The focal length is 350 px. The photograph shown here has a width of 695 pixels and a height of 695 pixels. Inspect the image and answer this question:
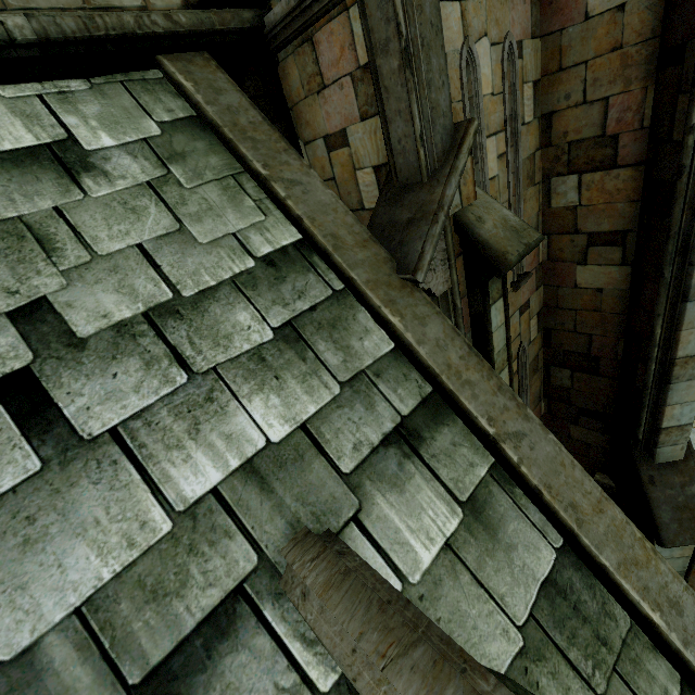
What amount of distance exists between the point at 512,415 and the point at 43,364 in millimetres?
3531

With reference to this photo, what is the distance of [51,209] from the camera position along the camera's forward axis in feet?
8.54

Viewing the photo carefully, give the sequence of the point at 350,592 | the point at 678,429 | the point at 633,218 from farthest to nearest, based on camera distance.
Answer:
the point at 678,429
the point at 633,218
the point at 350,592

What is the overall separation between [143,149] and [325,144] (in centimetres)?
223

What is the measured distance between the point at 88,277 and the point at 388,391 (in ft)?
7.91

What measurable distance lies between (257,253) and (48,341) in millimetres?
1610

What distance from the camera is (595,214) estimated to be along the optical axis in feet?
17.1

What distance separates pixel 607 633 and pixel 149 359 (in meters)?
4.03

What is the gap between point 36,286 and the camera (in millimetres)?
2344

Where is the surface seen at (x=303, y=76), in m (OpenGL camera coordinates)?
(-0.53, 3.25, -4.17)

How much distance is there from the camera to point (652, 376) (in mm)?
5422

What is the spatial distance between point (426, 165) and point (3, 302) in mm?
3546

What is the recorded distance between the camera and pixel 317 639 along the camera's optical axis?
208cm

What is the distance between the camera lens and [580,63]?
4.50 m

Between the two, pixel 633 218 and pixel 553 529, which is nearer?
pixel 553 529

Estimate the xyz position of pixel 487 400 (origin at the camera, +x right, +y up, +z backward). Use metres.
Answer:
(1.24, -0.47, -3.08)

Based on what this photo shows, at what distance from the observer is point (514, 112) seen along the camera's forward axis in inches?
180

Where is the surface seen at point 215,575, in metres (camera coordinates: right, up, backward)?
(-0.77, -1.34, -2.04)

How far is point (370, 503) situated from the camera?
2.51 m

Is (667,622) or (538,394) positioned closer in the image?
(667,622)

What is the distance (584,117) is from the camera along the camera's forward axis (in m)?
4.74

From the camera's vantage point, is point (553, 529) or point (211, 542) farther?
point (553, 529)

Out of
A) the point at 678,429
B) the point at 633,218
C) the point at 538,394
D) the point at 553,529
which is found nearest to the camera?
the point at 553,529
